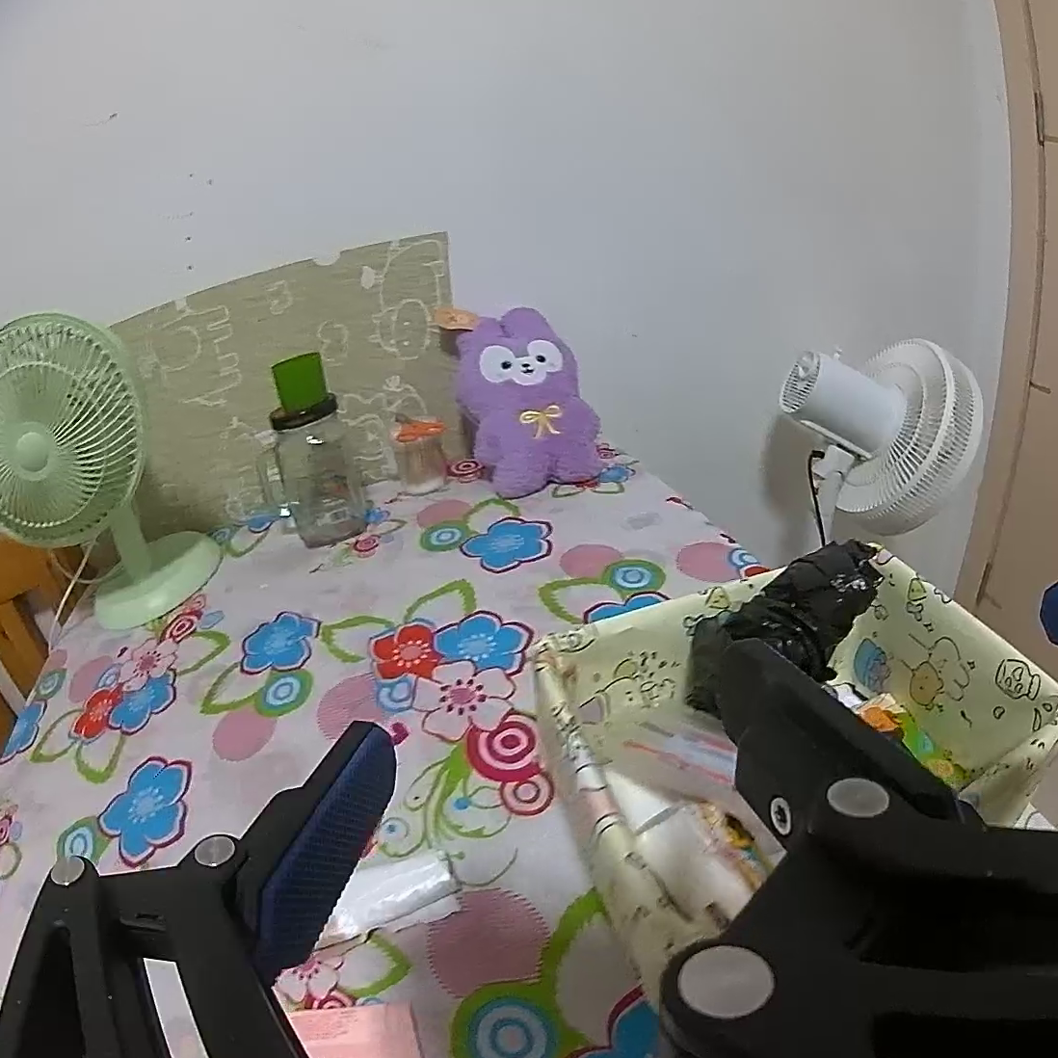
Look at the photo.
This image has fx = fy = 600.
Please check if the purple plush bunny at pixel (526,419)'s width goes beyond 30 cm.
Nope

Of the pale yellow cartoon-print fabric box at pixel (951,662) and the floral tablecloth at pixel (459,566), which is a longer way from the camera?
The floral tablecloth

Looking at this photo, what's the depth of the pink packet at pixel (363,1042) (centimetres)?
17.3 cm

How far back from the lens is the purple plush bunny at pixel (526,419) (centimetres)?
59.7 cm

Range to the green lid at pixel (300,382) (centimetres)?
48.5 cm

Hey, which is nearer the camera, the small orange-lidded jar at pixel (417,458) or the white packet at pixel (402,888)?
The white packet

